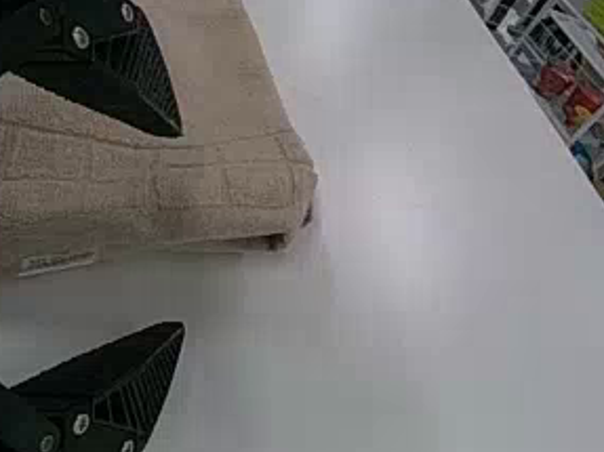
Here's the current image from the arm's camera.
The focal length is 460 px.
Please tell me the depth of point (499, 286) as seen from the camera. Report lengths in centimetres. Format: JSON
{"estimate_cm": 28.9}
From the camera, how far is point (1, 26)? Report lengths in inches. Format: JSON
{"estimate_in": 4.6}
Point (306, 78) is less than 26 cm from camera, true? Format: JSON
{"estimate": false}
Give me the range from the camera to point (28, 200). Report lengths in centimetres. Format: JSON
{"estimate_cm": 20.6}
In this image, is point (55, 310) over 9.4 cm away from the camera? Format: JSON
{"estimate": true}
